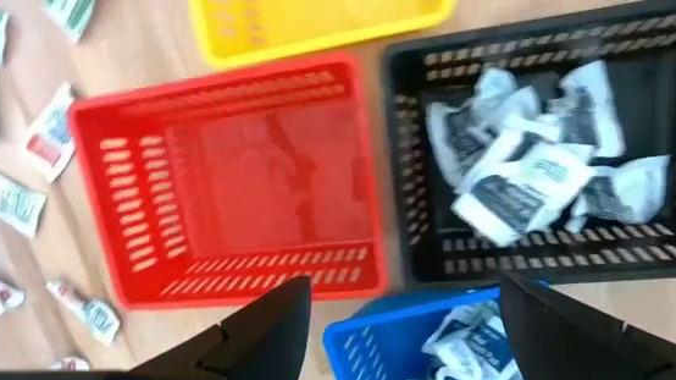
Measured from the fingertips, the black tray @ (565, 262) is 4 in away.
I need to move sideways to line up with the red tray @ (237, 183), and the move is 4 in left.
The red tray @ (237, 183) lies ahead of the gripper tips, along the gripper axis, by 6 in.
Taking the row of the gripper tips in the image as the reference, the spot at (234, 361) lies below it.
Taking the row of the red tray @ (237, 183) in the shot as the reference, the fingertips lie below it.
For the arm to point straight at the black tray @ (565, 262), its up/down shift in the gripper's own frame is 1 in down.
